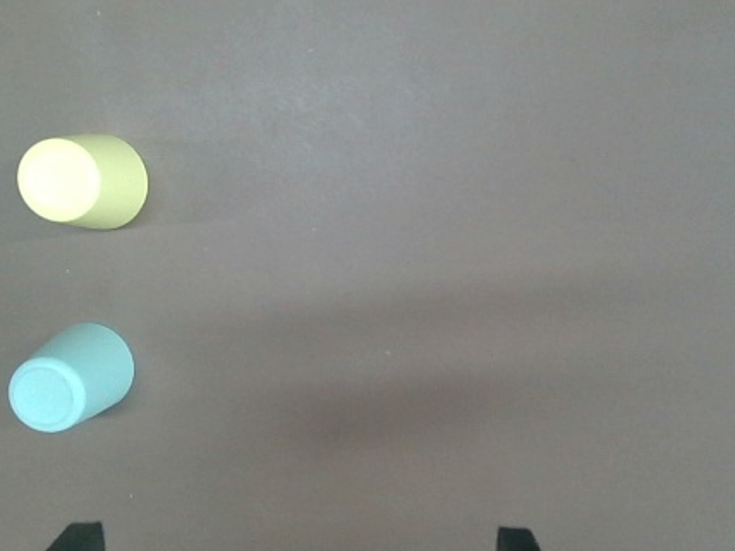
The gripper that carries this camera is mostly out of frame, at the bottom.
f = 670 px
How far ahead along the tool axis is the yellow cup near (78, 179) from the TCP?
1. 0.30 m
2. 0.61 m
1. 0.30 m

How much farther forward along the approach axis is the mint cup near (78, 375) than the fingertips?
1. 0.51 m
2. 0.31 m
3. 1.40 m
4. 0.85 m
2. 0.31 m

Tell me how to nudge the arm so it's aiming right at the yellow cup near (78, 179).
1. 0.17 m to the left, then 0.11 m down
2. 0.17 m to the left, then 0.11 m up
3. 0.17 m to the right, then 0.11 m down
4. 0.17 m to the right, then 0.11 m up
2. 0.17 m to the left, then 0.11 m up

